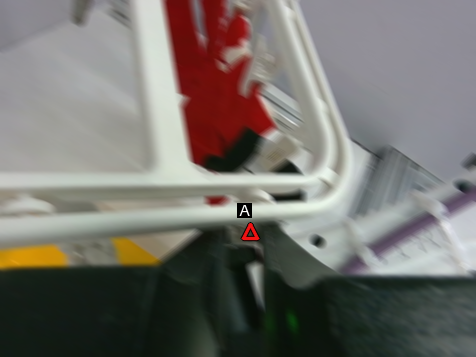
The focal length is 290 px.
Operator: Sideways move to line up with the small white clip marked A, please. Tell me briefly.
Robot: Probably 3 mm right.
